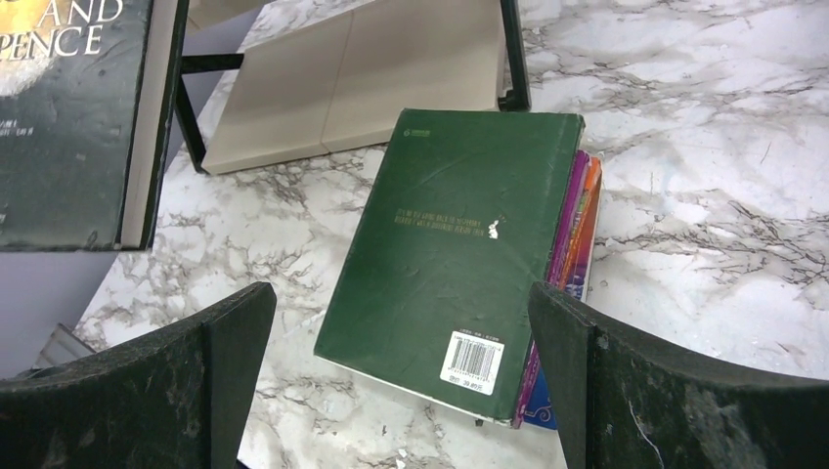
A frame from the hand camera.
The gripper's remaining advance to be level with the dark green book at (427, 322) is six centimetres.
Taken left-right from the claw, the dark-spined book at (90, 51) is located fifteen centimetres left.
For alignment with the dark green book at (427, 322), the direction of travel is right.
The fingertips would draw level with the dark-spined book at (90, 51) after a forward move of twelve centimetres.
